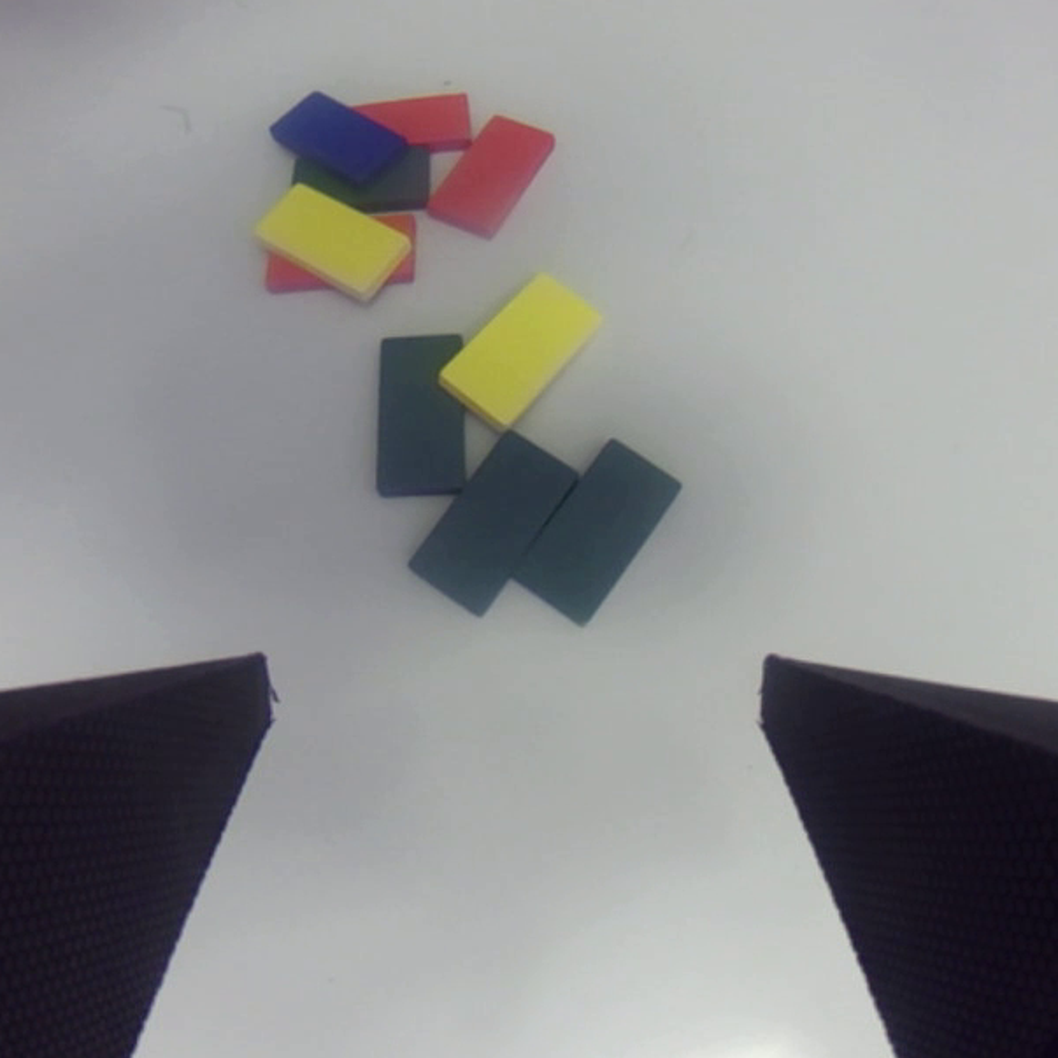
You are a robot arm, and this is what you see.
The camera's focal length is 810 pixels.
In reality, the yellow brick at (544, 323) is 2.2 centimetres wide.
The longest measurement of the dark green domino brick at (606, 516) is around 4.1 centimetres.
To fit around the dark green domino brick at (606, 516), the fingers should spread 2.1 centimetres.
The real-world distance between the yellow brick at (544, 323) and the dark green domino brick at (606, 516) is approximately 5.3 centimetres.
